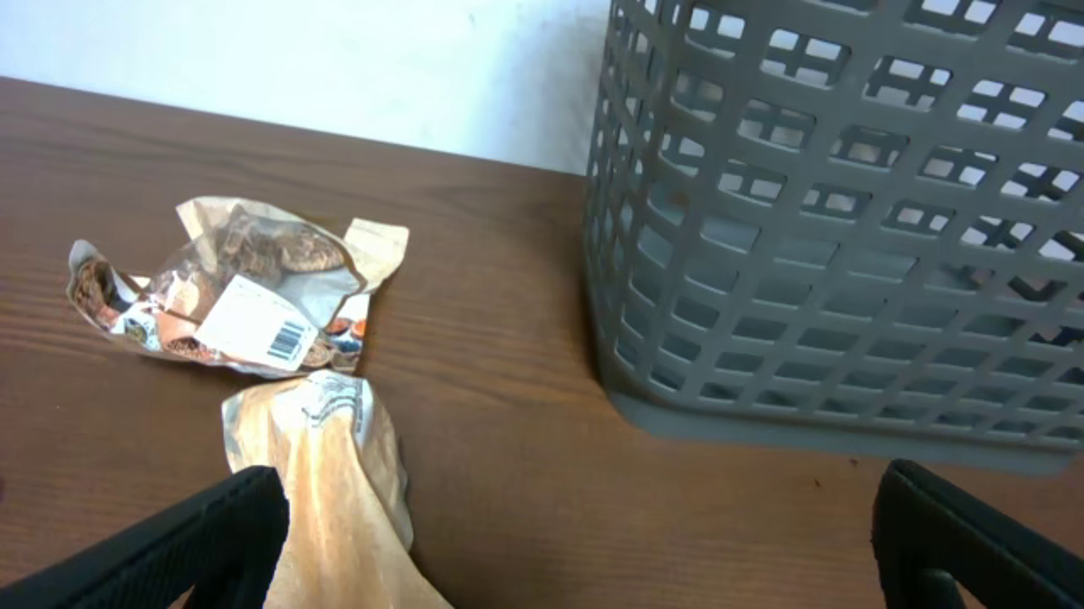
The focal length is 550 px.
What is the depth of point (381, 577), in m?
0.180
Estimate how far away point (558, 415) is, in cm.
32.0
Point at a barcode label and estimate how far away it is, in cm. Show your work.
Pixel: (258, 329)
Opposite edges: (213, 305), (305, 351)
Size in the image = sqrt((305 - 213)^2 + (351 - 305)^2) = 103 px
Physical size: about 4.9 cm
Depth = focal length * physical size / size in the image = 550 * 4.9 / 103 = 26.2 cm
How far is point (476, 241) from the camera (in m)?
0.460
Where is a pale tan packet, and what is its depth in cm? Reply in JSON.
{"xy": [307, 425], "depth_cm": 21.8}
